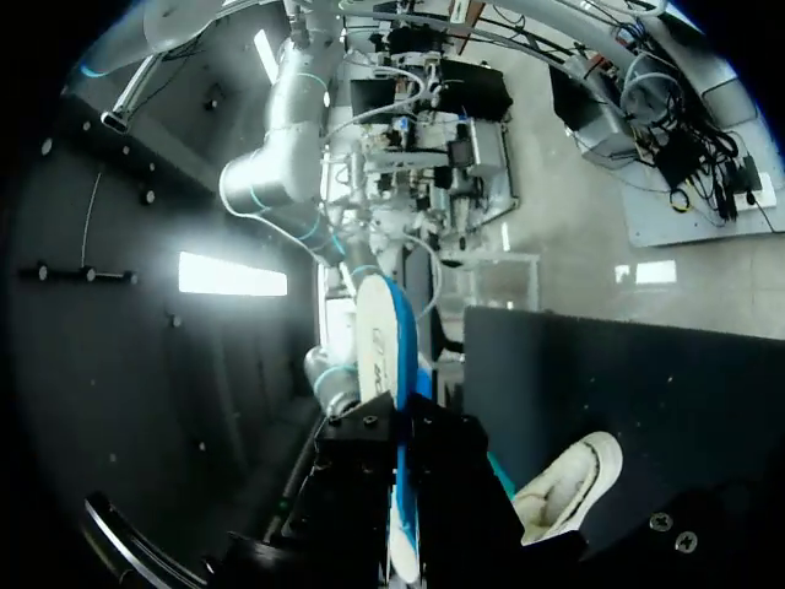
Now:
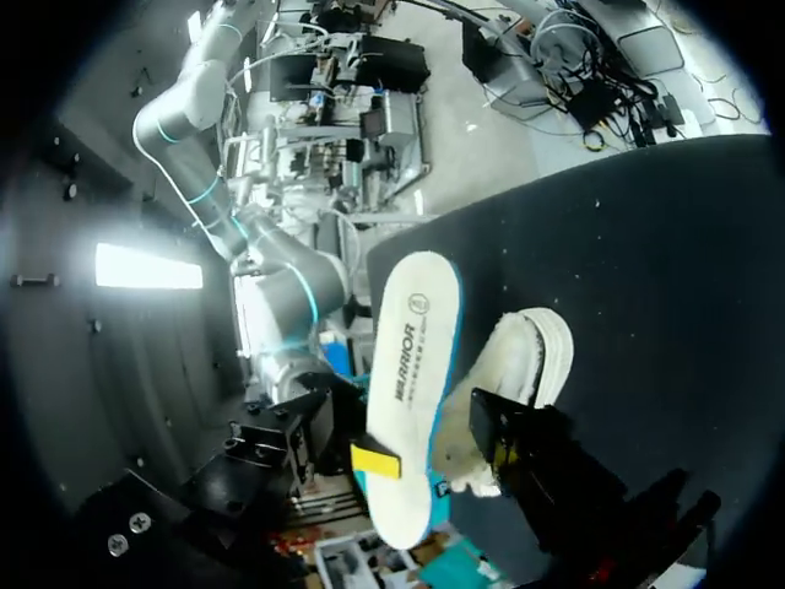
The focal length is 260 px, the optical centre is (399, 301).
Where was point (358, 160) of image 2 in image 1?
[446, 186]
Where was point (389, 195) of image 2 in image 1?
[477, 224]
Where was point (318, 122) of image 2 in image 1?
[404, 146]
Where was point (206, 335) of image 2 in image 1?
[285, 336]
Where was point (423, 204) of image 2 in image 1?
[510, 239]
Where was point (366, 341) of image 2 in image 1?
[450, 375]
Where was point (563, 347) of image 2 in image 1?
[613, 469]
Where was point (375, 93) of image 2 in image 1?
[460, 121]
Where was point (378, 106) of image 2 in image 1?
[464, 135]
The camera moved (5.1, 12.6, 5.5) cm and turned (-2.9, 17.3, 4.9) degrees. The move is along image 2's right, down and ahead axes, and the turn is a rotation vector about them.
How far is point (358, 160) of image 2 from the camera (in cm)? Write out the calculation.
In image 1: (446, 186)
Lens distortion: too large to triangulate
Estimated depth ≈ 213.3 cm
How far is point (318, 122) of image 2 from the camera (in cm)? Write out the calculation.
In image 1: (404, 146)
Lens distortion: too large to triangulate
Estimated depth ≈ 184.2 cm
